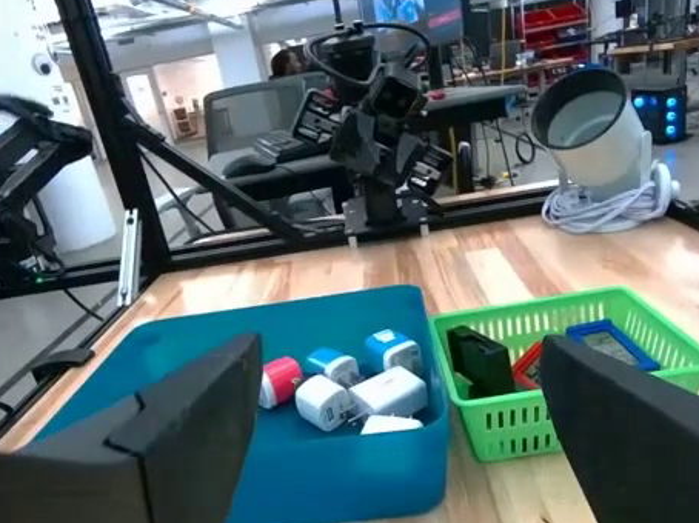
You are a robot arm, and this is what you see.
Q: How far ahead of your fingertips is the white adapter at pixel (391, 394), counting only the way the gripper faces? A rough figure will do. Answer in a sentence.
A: Along where the gripper points, the separation between its tips and the white adapter at pixel (391, 394) is 21 cm.
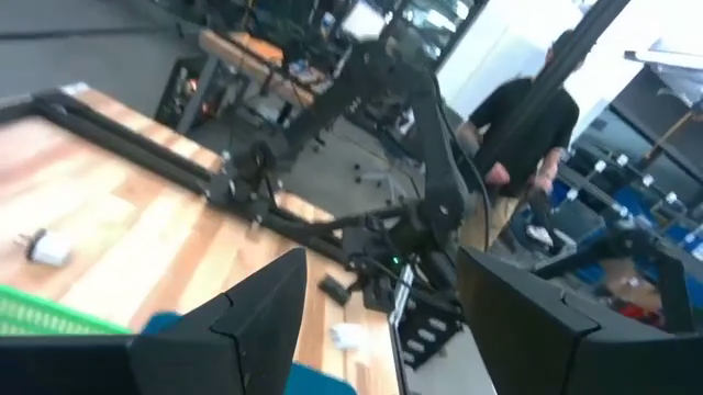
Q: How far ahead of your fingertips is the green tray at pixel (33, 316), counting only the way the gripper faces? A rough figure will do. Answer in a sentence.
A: Along where the gripper points, the separation between its tips and the green tray at pixel (33, 316) is 18 cm.
